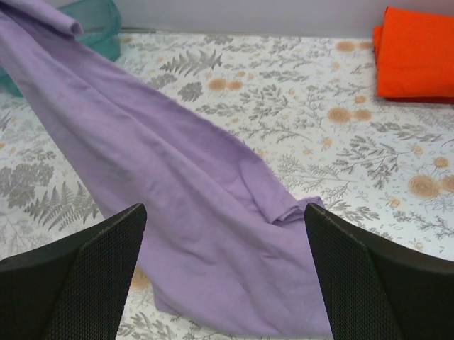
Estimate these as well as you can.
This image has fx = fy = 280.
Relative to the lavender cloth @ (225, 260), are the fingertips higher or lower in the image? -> Higher
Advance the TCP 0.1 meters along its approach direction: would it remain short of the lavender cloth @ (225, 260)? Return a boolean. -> False
